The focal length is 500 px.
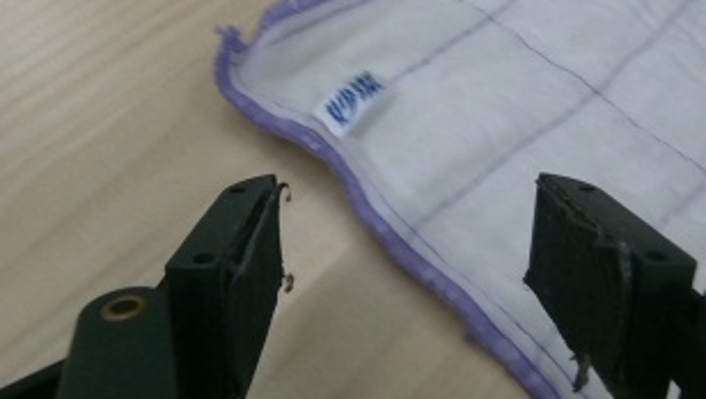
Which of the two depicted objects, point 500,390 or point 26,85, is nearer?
point 500,390

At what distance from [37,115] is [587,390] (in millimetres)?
178

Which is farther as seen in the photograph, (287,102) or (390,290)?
(287,102)

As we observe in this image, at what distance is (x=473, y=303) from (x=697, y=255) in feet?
0.225

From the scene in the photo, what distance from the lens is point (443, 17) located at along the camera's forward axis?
0.175m

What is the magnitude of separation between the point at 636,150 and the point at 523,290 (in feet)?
0.203

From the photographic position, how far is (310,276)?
0.138 metres

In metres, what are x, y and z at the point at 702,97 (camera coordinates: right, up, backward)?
(0.119, 0.035, -0.162)

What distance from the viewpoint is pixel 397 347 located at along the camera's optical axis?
5.14 inches

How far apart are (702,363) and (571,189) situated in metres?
0.036

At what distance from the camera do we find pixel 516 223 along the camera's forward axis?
0.144 metres

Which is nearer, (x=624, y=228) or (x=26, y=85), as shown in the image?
(x=624, y=228)

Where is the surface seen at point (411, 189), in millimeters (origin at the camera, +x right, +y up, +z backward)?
(18, 3, -148)

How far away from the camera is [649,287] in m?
0.067

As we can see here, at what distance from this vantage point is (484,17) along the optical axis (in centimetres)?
17.5

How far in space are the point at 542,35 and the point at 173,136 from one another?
130 mm

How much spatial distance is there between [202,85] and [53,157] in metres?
0.049

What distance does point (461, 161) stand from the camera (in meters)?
0.152

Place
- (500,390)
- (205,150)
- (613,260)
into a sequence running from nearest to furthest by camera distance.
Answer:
(613,260), (500,390), (205,150)

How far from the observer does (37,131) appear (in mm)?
155

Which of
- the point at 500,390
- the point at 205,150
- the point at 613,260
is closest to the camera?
the point at 613,260

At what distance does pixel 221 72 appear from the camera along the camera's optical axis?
159mm

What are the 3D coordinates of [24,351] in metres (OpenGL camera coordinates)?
(-0.083, -0.038, -0.130)
